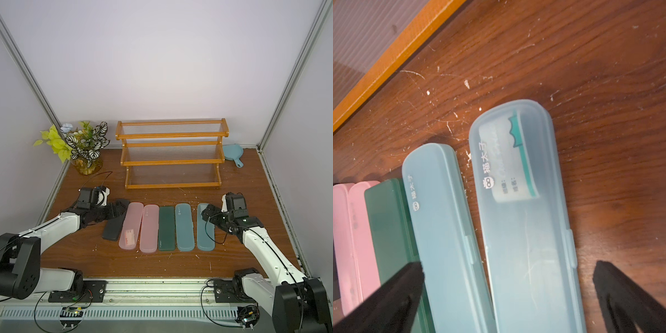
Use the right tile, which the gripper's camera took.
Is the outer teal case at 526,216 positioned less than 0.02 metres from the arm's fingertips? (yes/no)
No.
